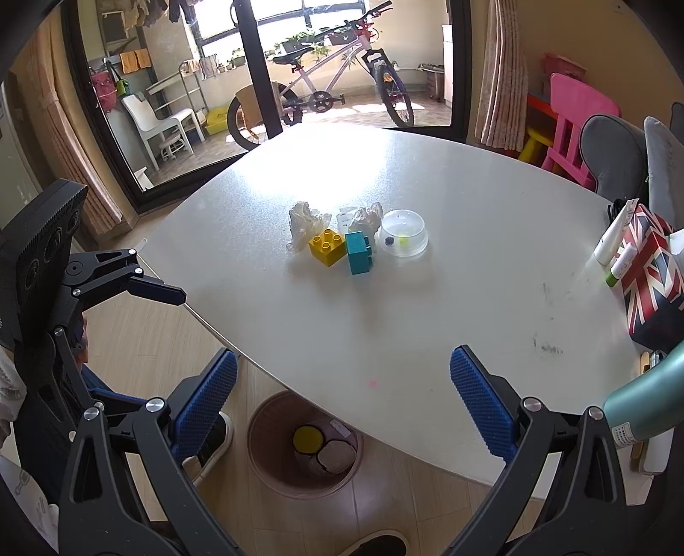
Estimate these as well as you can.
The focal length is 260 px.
After rotating the image 180 degrees, would the yellow disc at 307,439 be shown lower than the yellow brick at 328,248? No
With one ping from a sonar on the camera, would it pick up the echo off the yellow brick at 328,248 before the one off the yellow disc at 307,439? Yes
Does the yellow disc at 307,439 miss out on being the more distant of it and the yellow brick at 328,248 from the lens? No
